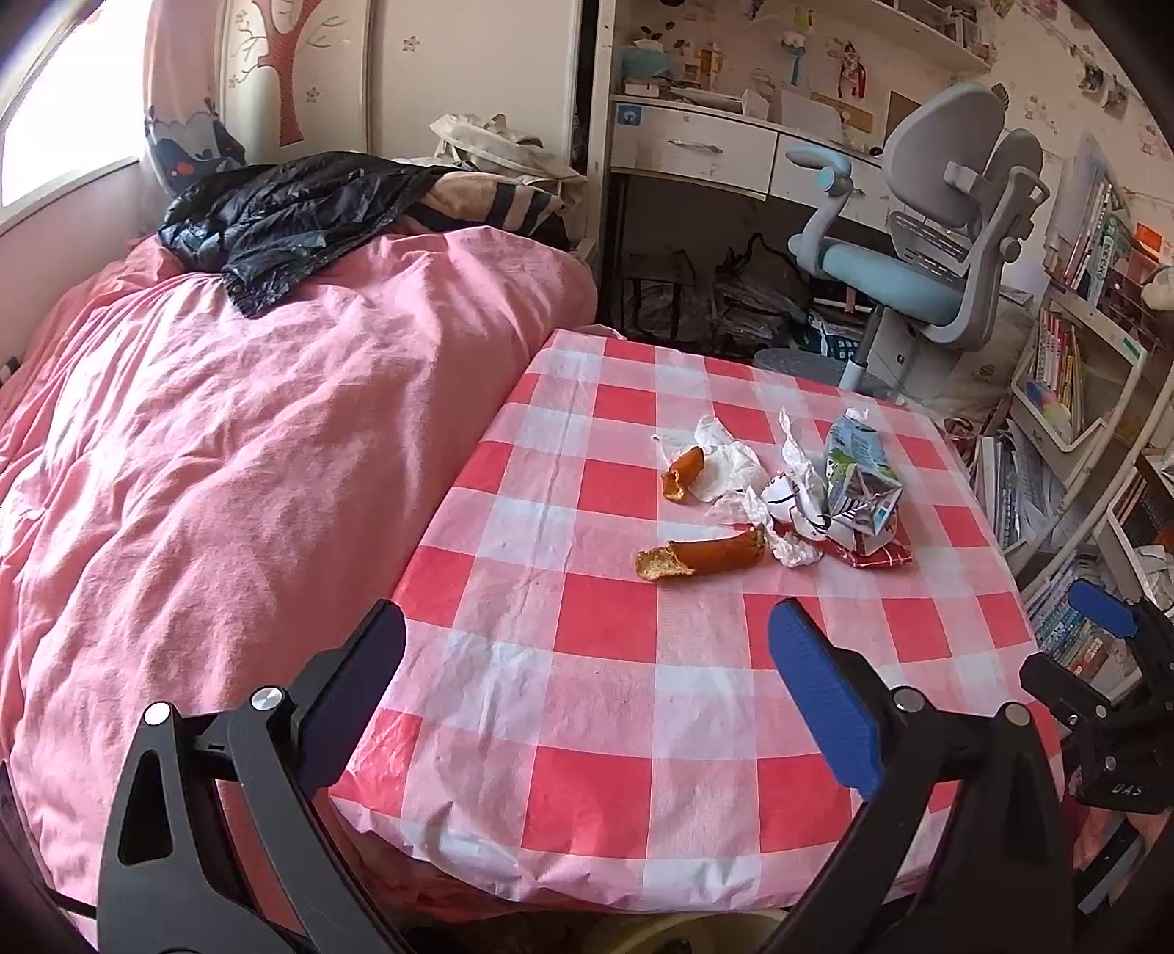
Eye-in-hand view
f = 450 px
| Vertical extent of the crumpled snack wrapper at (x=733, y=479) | 0.03 metres |
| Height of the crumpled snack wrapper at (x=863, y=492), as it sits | 0.07 metres |
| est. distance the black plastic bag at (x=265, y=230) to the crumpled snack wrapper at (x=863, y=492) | 0.88 metres |
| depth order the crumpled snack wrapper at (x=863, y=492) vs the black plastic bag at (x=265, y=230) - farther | The black plastic bag |
